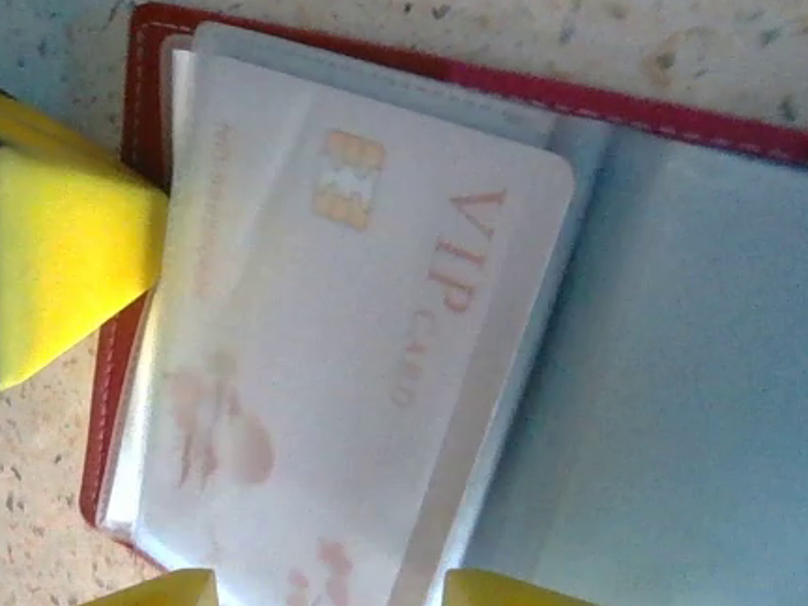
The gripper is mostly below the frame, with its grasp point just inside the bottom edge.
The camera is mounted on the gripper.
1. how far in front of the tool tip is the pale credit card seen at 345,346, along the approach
That'd be 2.0 centimeters.
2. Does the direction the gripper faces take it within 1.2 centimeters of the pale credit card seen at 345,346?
No
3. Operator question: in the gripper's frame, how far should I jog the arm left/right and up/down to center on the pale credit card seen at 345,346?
Move 0.2 centimeters right and 2.6 centimeters up.
